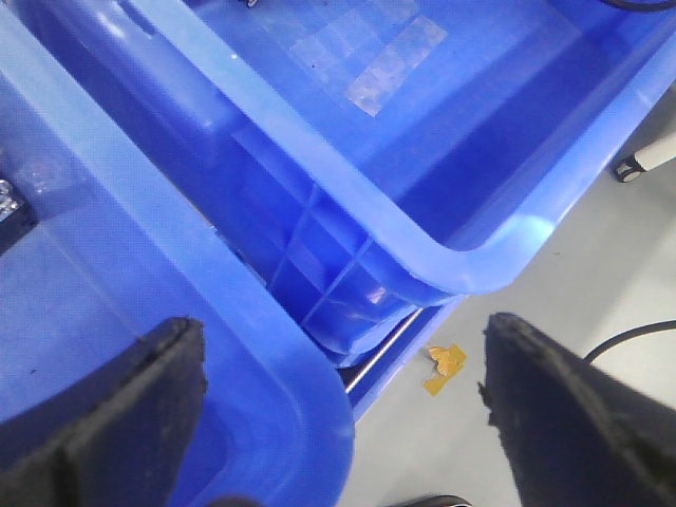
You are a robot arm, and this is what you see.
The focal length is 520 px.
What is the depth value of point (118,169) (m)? Close to 0.175 metres.
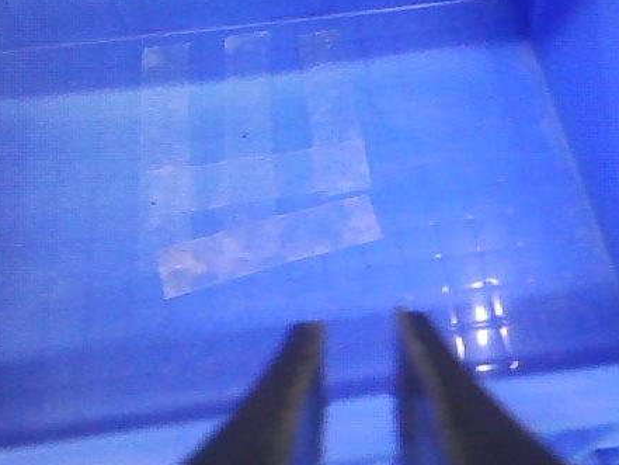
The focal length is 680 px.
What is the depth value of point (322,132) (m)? Close to 0.418 metres.
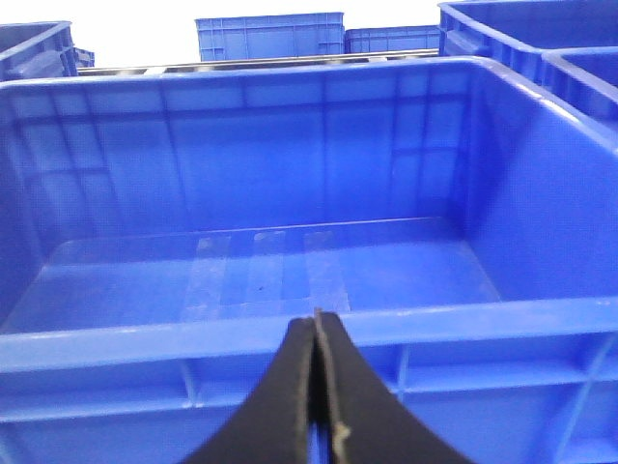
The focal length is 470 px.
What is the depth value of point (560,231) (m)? Close to 0.290 metres.
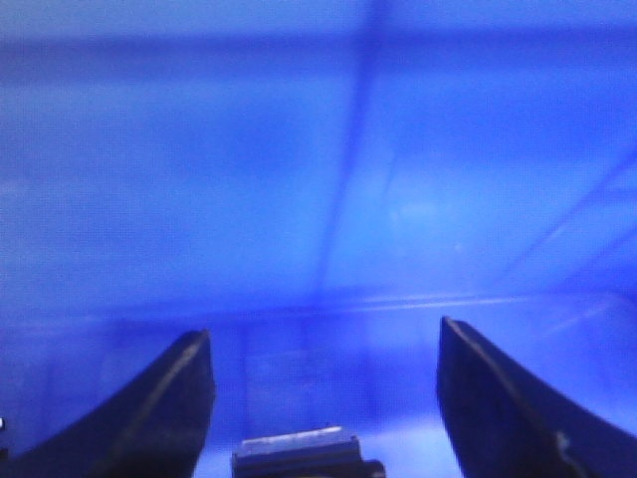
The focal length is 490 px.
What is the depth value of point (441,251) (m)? Close to 0.141 metres.
